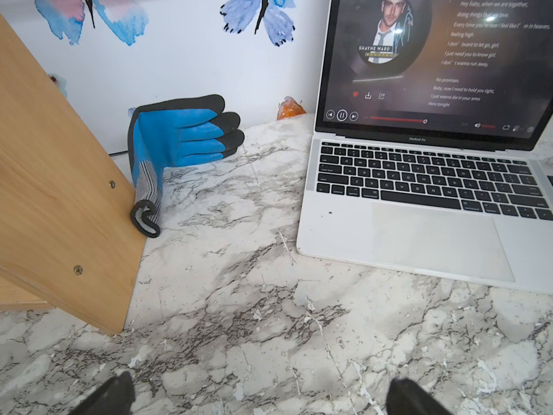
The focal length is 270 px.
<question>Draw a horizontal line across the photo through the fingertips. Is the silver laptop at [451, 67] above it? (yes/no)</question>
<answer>Yes.</answer>
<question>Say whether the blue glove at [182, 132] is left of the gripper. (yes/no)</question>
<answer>Yes</answer>
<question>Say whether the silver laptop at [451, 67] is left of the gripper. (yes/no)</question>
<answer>No</answer>
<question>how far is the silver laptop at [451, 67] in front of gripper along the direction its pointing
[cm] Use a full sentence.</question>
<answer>The approach-axis offset between the TCP and the silver laptop at [451, 67] is 33.3 cm.</answer>
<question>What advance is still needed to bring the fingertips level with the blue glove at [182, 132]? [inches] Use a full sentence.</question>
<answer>The fingertips would draw even with the blue glove at [182, 132] after a forward move of 12.6 in.</answer>
